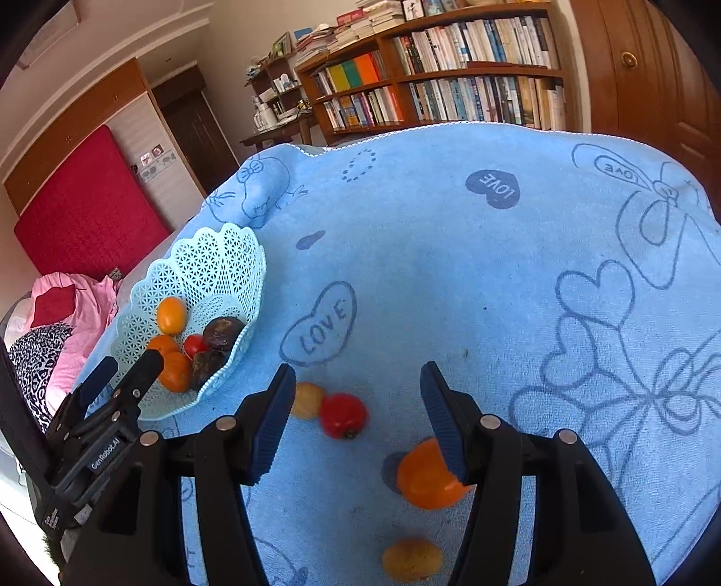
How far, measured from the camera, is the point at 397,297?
0.215m

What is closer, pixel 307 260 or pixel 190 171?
pixel 307 260

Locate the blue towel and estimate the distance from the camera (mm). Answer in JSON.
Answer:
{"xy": [451, 253], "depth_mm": 223}

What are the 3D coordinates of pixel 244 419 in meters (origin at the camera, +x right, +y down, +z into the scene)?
(-0.037, 0.039, 0.078)

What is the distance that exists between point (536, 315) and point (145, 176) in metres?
3.857

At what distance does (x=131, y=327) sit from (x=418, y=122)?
1.432m

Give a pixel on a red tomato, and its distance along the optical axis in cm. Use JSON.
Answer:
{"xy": [343, 417], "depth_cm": 14.6}

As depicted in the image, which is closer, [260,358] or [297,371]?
[297,371]

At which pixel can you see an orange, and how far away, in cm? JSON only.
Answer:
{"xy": [426, 480], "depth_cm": 10.3}

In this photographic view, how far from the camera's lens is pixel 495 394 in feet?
0.467

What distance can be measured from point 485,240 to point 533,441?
187 mm

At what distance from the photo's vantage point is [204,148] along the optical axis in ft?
13.280

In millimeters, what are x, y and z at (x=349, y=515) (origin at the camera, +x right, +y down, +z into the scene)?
(-5, 124, 122)

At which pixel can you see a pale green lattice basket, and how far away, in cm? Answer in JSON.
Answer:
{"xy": [212, 257], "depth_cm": 29.2}

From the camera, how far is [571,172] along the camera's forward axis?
0.237 m

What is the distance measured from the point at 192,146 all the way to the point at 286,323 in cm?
543.7

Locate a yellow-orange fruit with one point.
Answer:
(411, 560)

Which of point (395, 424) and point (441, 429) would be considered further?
point (395, 424)

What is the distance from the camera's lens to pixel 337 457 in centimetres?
14.9

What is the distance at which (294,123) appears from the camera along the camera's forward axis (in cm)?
166.2

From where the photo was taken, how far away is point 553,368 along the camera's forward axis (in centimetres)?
13.5

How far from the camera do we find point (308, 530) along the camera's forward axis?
0.393ft

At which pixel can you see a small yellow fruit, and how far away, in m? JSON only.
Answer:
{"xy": [308, 400], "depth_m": 0.162}
